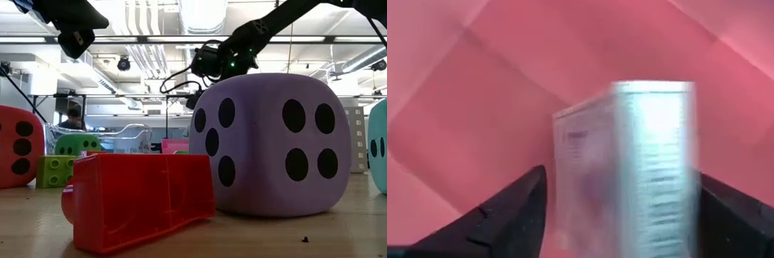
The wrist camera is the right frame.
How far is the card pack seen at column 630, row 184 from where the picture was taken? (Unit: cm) 8.1 cm
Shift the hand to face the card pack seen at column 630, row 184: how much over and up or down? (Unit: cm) Right: 0.1 cm; up: 1.4 cm
